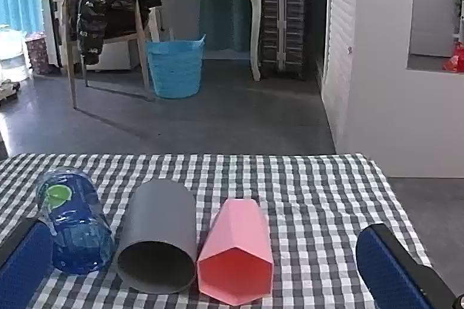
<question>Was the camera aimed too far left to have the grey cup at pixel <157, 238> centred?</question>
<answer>No.</answer>
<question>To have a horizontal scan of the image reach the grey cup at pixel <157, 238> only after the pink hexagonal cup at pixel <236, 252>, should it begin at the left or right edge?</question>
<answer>Right.</answer>
